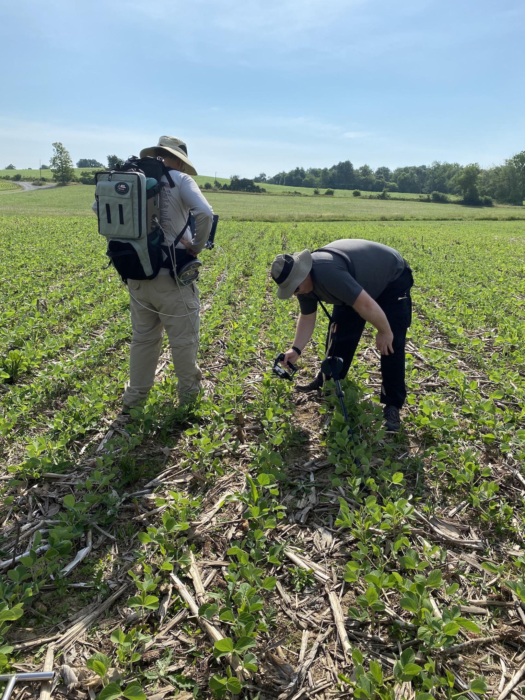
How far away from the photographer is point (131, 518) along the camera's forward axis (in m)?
2.96

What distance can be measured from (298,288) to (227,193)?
6808 centimetres

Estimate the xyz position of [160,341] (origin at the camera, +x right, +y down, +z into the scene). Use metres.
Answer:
(-1.04, -0.08, 4.13)

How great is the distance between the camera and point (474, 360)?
573 cm

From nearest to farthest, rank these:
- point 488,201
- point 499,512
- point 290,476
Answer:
point 499,512 < point 290,476 < point 488,201

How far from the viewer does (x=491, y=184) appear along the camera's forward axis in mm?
78125

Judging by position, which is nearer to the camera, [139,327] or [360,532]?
[360,532]

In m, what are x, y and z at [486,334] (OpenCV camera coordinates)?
(3.76, -0.25, 6.75)

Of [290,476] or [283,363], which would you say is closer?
[290,476]

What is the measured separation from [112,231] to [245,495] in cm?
235

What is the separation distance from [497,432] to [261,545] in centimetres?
243

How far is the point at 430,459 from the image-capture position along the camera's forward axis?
357cm

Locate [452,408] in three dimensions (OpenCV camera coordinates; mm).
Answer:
(1807, 552, 3826)

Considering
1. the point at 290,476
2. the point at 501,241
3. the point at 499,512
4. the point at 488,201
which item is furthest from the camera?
the point at 488,201

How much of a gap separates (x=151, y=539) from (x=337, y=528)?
130cm

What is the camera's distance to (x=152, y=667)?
2.00 metres

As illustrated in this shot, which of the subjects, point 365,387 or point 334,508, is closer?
point 334,508

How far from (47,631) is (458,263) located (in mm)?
13706

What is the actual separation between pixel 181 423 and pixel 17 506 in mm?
1544

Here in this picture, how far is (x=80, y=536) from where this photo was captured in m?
2.79

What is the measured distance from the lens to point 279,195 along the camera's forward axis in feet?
216

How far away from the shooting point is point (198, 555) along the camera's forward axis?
104 inches

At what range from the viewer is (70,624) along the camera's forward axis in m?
2.20
